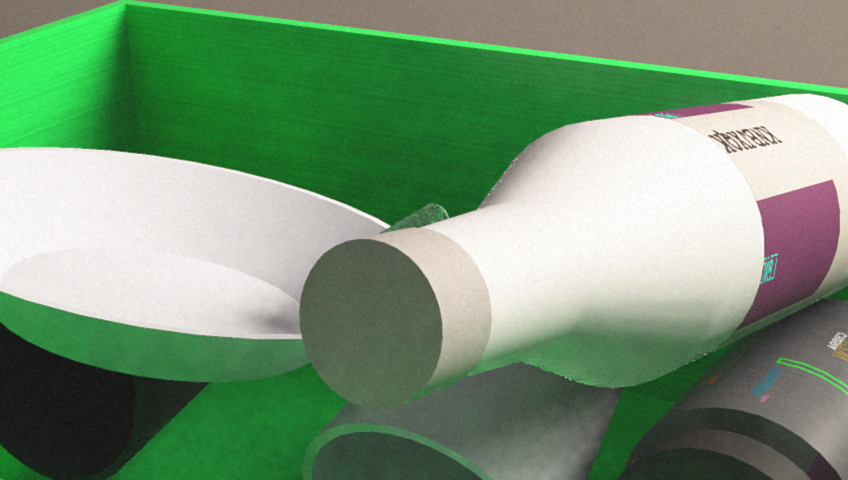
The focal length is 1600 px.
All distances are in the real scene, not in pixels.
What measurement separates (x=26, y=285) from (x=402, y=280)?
0.194m

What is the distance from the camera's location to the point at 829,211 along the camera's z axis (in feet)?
1.312

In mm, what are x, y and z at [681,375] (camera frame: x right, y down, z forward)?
(88, 46, 545)

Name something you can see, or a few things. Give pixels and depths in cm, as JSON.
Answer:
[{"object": "plate", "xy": [161, 262], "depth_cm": 47.7}]

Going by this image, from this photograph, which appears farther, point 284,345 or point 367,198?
point 367,198

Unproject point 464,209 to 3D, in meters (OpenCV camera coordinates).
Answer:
(0.014, -0.011, 0.570)

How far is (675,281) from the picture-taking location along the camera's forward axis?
1.086ft

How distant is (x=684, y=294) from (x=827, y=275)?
0.304 ft

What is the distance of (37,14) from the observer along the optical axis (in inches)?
147.41

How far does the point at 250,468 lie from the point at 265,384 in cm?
6.0

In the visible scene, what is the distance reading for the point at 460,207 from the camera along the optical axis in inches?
22.45

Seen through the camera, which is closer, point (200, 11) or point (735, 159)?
point (735, 159)

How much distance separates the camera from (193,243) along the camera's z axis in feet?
1.613

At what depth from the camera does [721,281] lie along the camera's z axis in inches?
13.41

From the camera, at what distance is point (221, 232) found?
1.629 ft

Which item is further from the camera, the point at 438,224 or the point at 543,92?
the point at 543,92

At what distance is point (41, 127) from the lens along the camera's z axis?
0.595m

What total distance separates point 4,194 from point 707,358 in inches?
9.25
